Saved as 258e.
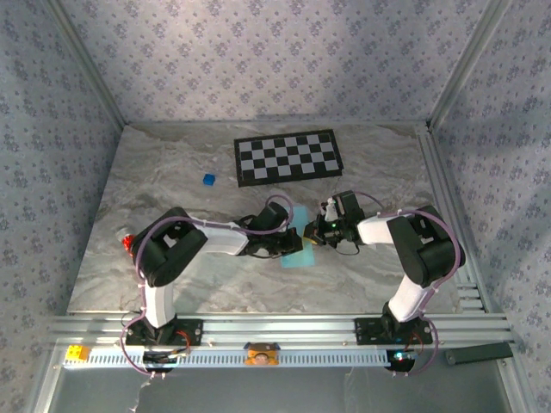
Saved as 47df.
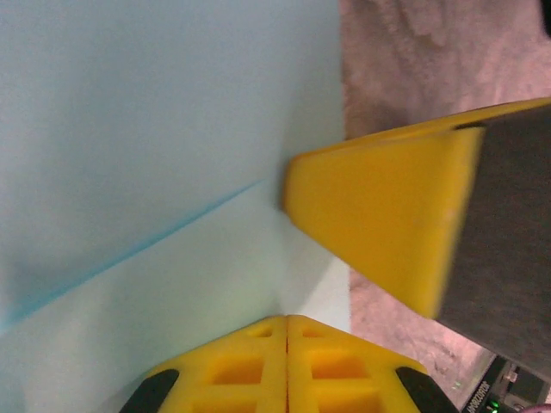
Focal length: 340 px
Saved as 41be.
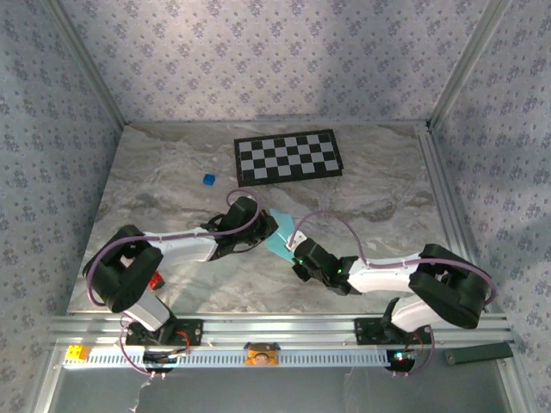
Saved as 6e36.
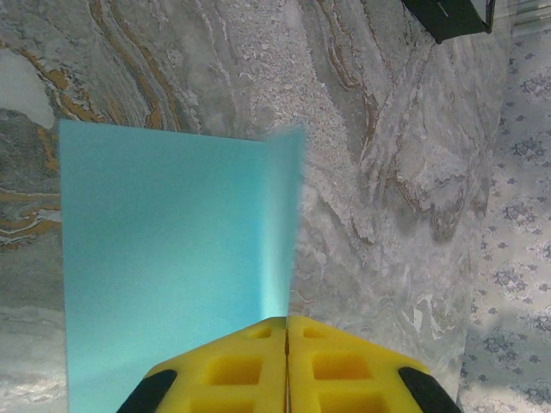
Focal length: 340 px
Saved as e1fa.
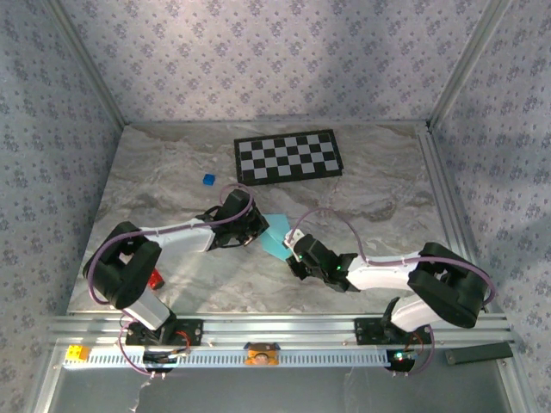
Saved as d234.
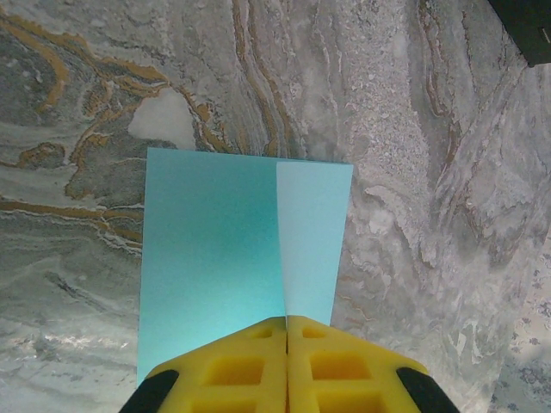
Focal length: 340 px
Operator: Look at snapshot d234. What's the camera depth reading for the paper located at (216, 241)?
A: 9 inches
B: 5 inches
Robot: B
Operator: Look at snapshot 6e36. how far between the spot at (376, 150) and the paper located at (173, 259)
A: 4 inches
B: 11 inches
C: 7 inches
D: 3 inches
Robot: C
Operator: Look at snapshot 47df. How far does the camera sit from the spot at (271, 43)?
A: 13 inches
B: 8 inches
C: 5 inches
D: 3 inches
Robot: D
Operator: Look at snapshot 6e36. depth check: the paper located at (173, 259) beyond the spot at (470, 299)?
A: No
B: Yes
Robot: A
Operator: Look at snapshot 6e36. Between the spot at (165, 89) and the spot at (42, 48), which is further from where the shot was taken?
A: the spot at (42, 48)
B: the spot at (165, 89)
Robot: B
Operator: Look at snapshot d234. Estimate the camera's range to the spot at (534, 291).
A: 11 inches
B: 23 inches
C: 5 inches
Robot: B
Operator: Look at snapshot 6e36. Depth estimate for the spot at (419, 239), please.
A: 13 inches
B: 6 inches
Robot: A
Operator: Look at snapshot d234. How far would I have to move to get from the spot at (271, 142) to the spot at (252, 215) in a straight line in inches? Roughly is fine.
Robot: 1 inch
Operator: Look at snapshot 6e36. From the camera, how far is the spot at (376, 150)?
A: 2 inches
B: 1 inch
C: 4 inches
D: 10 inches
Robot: D
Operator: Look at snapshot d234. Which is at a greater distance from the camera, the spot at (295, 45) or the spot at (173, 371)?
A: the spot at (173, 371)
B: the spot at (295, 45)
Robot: B
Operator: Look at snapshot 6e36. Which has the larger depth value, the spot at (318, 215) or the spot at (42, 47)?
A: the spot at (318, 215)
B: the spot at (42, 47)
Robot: A
